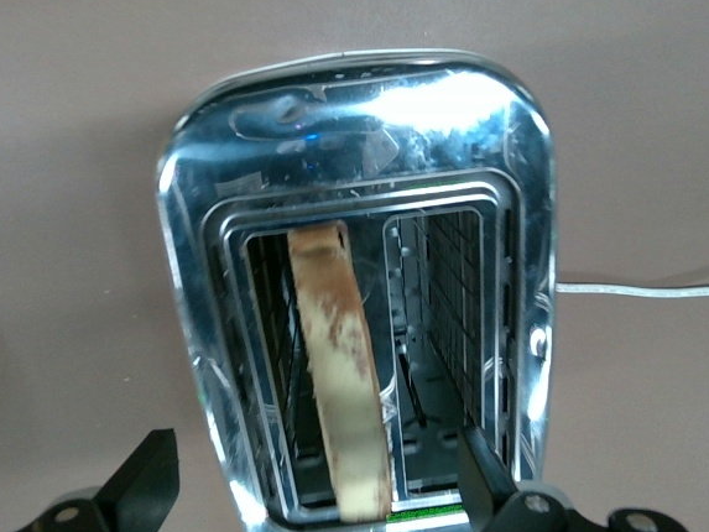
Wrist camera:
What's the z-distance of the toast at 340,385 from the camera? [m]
About 0.150 m.
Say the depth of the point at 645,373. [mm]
About 432 mm.
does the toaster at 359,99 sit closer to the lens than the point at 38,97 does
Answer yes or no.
Yes.
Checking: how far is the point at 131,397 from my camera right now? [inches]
About 15.9 in.
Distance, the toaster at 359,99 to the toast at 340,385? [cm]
About 9.4 cm.
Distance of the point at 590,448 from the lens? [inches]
About 18.1 in.
